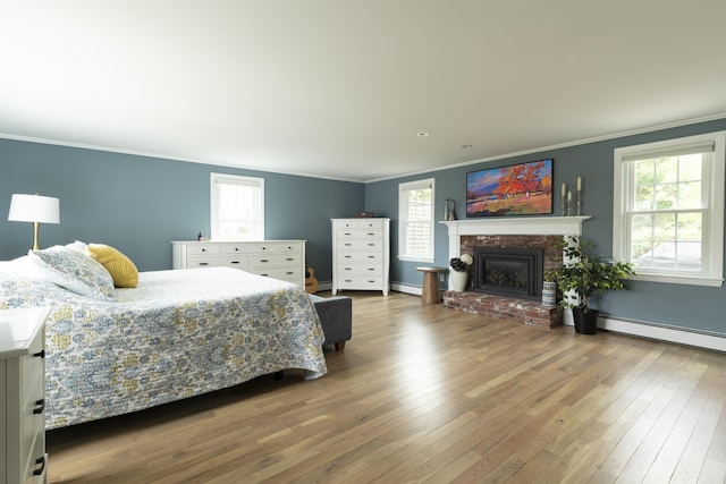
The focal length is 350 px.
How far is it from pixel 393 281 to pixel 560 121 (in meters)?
4.07

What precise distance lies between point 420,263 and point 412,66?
4282 mm

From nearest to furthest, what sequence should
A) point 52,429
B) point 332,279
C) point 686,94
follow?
point 52,429
point 686,94
point 332,279

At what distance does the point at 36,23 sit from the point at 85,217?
3241 mm

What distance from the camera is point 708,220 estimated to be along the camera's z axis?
337cm

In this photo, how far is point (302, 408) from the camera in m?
2.20

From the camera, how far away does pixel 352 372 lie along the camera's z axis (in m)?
2.76

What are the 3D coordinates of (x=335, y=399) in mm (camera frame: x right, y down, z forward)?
(-183, 1041, 2314)

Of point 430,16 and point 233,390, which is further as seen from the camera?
point 233,390

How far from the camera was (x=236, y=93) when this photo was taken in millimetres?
2797

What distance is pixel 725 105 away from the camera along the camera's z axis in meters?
3.04

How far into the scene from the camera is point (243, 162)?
5.42 m

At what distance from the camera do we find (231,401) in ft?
7.55

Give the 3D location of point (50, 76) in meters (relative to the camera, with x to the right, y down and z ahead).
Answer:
(-2.21, -1.17, 2.48)

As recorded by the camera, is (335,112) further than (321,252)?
No

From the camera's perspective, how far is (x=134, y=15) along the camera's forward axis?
1.78 meters

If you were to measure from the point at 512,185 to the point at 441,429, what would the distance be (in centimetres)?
380

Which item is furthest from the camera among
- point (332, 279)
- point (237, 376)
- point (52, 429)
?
point (332, 279)

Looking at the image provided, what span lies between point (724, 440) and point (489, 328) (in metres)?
2.25

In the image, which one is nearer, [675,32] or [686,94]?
[675,32]

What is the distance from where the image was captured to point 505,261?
498 cm

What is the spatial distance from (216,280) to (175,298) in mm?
795

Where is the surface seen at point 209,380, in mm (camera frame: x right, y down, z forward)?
(-964, 868, 2199)
